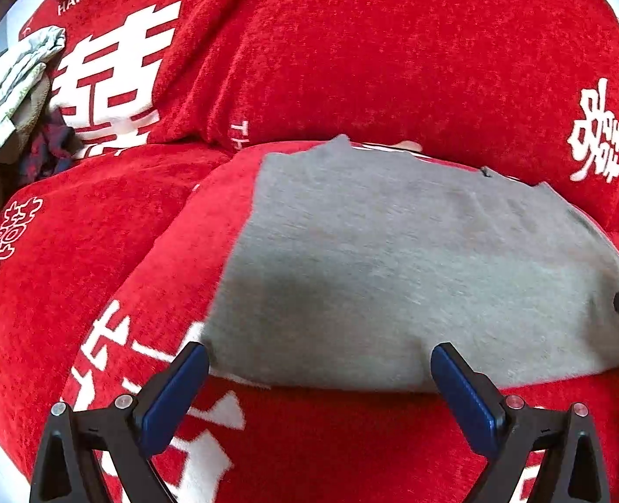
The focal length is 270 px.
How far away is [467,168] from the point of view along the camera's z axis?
1.060 feet

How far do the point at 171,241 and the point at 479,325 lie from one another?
0.25m

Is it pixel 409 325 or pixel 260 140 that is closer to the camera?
pixel 409 325

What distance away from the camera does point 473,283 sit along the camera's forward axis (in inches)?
6.01

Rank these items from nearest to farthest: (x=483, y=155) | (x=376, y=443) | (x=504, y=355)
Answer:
1. (x=376, y=443)
2. (x=504, y=355)
3. (x=483, y=155)

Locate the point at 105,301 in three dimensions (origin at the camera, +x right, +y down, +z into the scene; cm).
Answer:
(-18.3, 4.2, 18.8)

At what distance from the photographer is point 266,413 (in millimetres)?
114

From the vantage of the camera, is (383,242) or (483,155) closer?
(383,242)

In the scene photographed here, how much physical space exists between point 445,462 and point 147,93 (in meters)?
0.52

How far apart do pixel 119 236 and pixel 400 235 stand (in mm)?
268

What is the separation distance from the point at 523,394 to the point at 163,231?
346 mm

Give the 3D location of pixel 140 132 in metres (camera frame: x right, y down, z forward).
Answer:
(-0.288, -0.206, 0.363)

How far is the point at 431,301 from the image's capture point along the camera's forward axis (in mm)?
145

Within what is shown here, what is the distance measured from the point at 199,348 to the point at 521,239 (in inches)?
10.47

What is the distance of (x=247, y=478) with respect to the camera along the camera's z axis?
0.09m

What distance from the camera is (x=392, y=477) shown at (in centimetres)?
9.0

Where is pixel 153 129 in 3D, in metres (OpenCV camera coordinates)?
(-0.253, -0.200, 0.350)

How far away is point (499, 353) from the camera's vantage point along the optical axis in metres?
0.13

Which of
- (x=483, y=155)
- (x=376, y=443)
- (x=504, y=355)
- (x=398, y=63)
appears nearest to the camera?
(x=376, y=443)

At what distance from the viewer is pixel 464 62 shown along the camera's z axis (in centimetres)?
23.0

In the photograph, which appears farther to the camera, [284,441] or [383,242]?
[383,242]

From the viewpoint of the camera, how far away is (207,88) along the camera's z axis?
12.54 inches

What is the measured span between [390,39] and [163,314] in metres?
0.36
